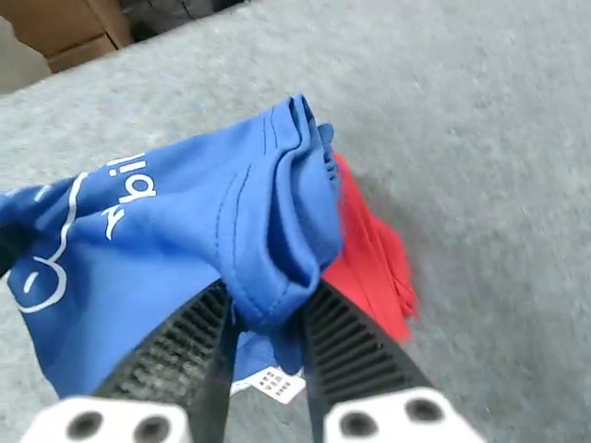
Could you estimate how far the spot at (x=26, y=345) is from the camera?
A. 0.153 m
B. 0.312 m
B
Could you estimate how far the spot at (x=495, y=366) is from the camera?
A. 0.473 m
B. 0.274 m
B
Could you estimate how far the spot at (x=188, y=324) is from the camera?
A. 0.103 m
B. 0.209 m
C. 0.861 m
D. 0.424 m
A
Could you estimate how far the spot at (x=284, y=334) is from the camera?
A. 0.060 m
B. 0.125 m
B
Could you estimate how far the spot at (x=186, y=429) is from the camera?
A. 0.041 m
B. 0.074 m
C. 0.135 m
B
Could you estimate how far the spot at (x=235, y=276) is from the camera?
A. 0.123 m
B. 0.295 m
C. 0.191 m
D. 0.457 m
A
